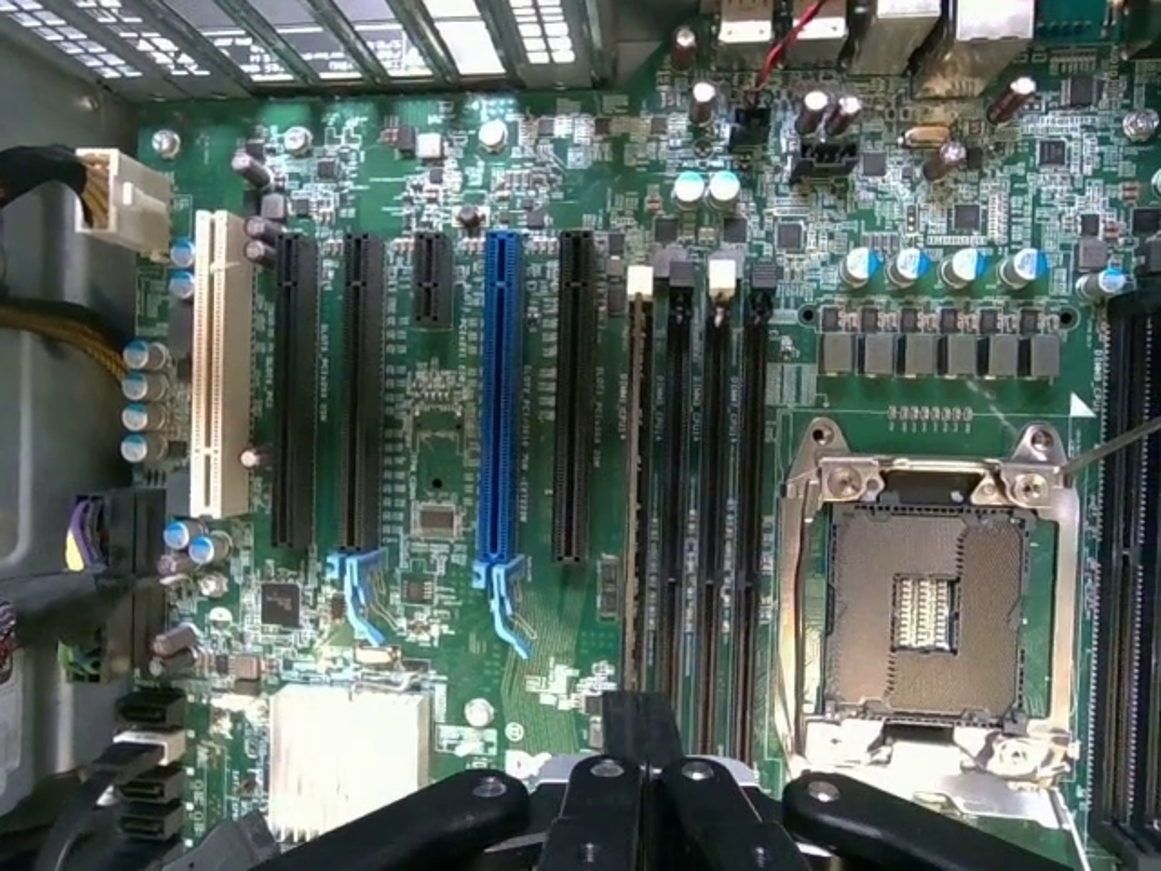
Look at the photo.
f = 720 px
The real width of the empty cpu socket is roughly 0.047 m.
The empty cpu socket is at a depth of 0.191 m.
